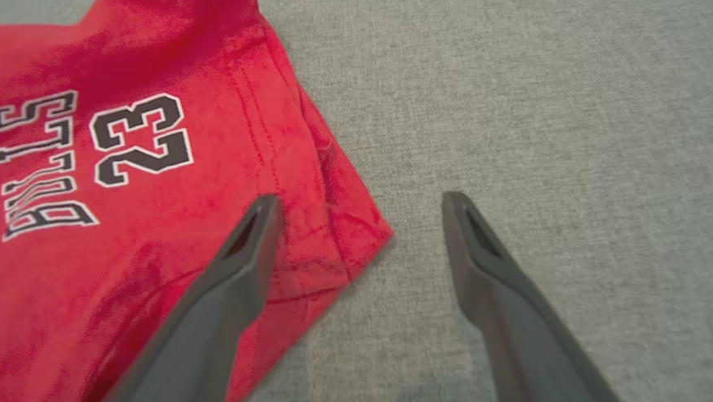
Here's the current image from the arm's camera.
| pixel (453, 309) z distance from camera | 11.9 centimetres. |
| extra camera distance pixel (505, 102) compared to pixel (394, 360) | 3.4 centimetres. |
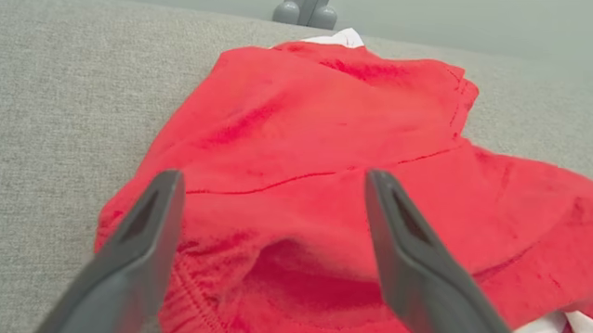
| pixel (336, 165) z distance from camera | 20.5 centimetres. |
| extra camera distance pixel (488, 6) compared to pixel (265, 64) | 51.3 centimetres. |
